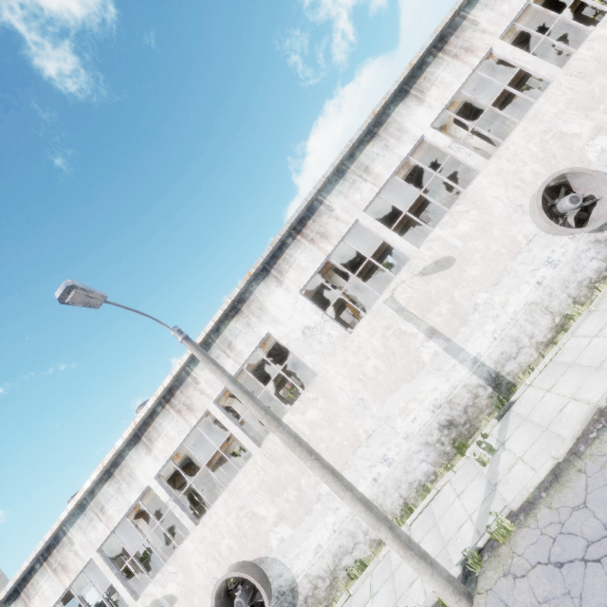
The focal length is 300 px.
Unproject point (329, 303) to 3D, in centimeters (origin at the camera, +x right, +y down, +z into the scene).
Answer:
(260, 5, 3031)

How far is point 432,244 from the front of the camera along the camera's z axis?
11.3 m

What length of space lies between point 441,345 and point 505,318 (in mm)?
2353

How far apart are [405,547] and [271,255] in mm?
10025

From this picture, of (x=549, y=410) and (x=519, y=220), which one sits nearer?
(x=549, y=410)

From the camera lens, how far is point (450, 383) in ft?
35.3

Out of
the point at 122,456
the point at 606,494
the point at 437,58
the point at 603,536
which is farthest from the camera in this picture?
the point at 122,456

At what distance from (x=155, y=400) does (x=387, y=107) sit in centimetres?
1519

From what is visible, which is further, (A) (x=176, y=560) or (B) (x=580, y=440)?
(A) (x=176, y=560)

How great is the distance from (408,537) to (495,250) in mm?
9370

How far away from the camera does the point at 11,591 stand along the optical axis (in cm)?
1344

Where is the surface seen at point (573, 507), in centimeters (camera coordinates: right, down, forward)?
(508, 385, 571)

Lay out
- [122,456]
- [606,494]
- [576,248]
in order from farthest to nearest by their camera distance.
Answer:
1. [122,456]
2. [576,248]
3. [606,494]

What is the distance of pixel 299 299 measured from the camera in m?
12.1

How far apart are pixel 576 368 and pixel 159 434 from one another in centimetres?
1474

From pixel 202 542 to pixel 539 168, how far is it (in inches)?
746

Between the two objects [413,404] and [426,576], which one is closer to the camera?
[426,576]

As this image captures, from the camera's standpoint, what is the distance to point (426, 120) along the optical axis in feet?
38.7

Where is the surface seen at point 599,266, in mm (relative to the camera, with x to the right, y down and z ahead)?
(9941, -1257, 10180)

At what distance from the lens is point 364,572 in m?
10.1

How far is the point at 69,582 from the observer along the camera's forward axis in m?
13.0

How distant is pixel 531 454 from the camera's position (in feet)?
24.8

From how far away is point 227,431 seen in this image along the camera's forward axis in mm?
31188
